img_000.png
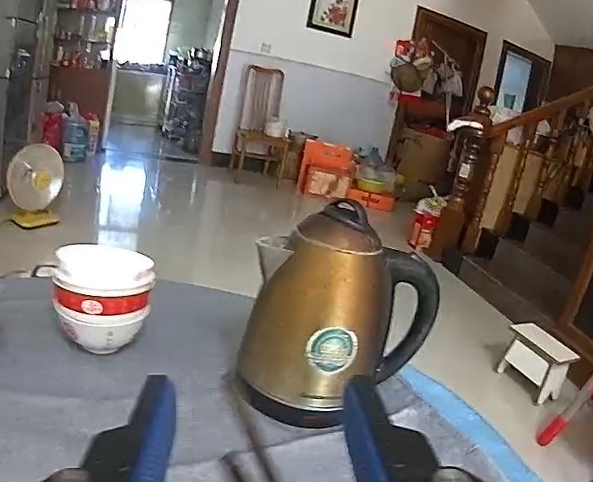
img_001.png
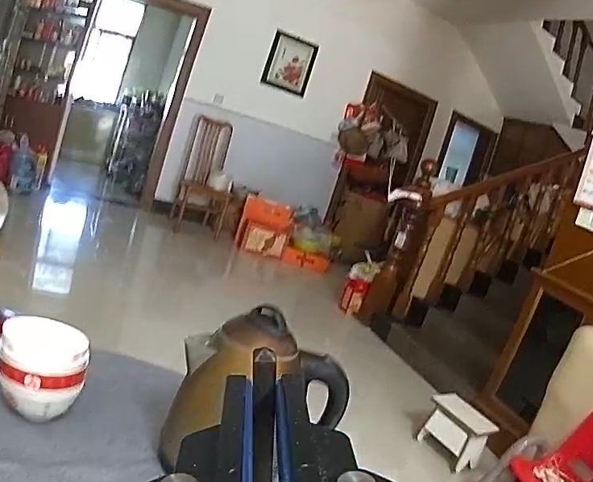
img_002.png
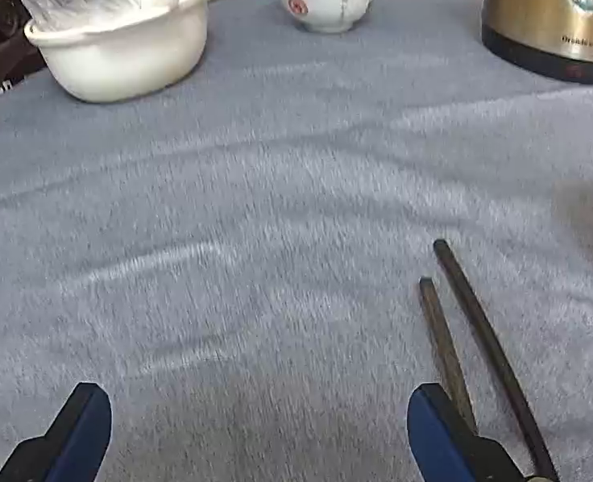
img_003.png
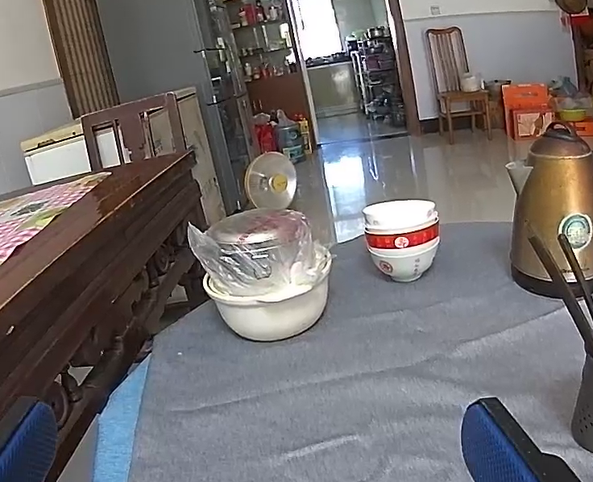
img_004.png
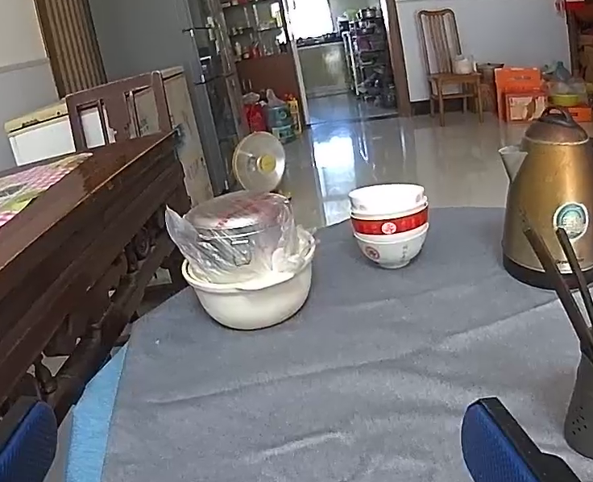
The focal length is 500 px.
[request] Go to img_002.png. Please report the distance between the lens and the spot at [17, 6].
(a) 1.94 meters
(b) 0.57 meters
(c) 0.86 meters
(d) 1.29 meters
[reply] (b)
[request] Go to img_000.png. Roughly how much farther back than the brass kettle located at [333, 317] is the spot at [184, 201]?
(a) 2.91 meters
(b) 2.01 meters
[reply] (a)
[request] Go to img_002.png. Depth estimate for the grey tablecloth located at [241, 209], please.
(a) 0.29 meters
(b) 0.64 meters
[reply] (a)
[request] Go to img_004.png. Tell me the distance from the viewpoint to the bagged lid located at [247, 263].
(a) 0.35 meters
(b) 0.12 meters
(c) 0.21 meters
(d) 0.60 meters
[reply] (d)
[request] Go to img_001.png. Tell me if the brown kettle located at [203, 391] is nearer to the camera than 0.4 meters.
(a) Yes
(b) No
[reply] (b)
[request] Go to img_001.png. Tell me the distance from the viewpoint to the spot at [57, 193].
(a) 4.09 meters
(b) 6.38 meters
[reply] (a)
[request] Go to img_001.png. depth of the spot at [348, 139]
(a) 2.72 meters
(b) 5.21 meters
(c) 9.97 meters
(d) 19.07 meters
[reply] (b)
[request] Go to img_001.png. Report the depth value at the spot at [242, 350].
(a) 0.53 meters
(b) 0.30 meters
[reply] (a)
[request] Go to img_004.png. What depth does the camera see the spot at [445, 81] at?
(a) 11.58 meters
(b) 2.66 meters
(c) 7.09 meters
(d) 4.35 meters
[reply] (d)
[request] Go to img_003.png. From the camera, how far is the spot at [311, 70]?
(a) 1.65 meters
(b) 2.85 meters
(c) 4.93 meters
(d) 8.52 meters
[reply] (c)
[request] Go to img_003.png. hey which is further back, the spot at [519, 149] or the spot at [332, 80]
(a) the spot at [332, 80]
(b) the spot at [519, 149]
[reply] (a)
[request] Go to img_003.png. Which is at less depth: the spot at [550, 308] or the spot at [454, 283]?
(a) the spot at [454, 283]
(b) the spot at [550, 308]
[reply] (b)
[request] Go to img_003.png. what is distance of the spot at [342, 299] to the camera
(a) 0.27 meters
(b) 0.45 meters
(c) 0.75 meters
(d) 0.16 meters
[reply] (c)
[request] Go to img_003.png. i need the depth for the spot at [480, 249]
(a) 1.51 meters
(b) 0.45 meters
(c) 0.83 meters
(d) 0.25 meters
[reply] (c)
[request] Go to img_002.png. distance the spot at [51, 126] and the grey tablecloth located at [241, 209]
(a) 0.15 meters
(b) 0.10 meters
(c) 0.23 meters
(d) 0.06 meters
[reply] (c)
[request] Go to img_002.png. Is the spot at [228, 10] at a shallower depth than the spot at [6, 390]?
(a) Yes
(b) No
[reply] (b)
